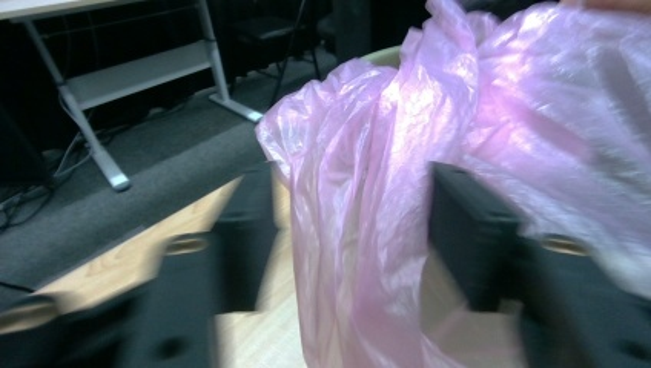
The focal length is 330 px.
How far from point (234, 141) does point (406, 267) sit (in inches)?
68.04

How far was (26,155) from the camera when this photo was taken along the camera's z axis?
1.23 meters

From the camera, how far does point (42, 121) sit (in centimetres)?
152.5

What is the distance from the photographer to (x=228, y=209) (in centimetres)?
8.3

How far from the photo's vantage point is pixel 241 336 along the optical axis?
28.3cm

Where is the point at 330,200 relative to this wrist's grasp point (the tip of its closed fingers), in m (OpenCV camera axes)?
(-0.007, -0.001, 0.021)

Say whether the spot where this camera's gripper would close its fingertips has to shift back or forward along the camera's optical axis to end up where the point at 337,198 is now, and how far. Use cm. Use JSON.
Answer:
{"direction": "forward", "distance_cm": 2.2}

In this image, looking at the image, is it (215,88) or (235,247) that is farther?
(215,88)

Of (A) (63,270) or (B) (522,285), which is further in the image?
(A) (63,270)

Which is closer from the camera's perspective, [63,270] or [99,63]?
[63,270]

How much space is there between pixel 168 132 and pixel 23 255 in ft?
2.83

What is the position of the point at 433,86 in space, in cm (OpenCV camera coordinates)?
(5.0, -4.5, 15.3)

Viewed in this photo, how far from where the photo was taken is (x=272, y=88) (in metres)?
2.16

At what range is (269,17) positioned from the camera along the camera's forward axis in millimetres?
1970

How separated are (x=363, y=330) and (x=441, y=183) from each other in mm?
51

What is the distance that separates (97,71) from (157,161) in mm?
501

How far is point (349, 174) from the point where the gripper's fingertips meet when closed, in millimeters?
30

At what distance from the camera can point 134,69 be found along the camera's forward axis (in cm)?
167.7

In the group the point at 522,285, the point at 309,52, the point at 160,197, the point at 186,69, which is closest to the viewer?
the point at 522,285

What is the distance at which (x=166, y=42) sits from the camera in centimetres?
180.6

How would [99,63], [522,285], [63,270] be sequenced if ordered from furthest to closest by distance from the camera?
[99,63], [63,270], [522,285]

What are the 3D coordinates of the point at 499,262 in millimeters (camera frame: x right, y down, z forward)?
(41, 19, 78)

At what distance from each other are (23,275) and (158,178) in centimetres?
57.9

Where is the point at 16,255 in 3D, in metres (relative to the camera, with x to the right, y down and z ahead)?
(-1.116, 0.257, 1.193)

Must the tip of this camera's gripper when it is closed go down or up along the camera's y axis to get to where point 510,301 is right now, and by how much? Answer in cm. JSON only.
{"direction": "down", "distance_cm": 2.0}

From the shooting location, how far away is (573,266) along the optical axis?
0.07 m

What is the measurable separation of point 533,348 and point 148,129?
2097 millimetres
